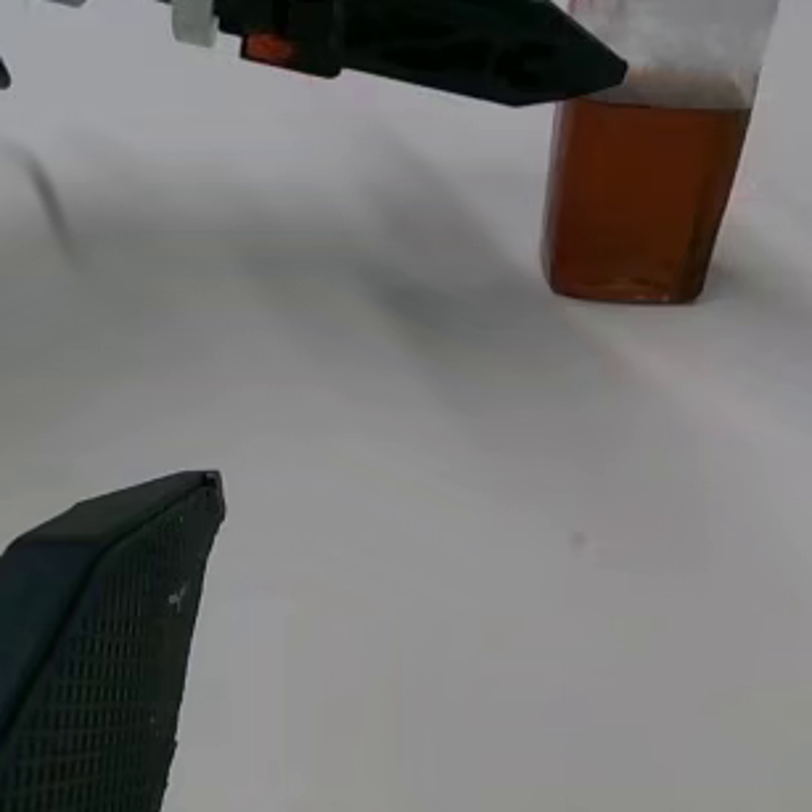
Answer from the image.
width across the drink seen at x=644, y=173 ... 6 centimetres
lens-to-drink seen at x=644, y=173 distance ... 33 centimetres
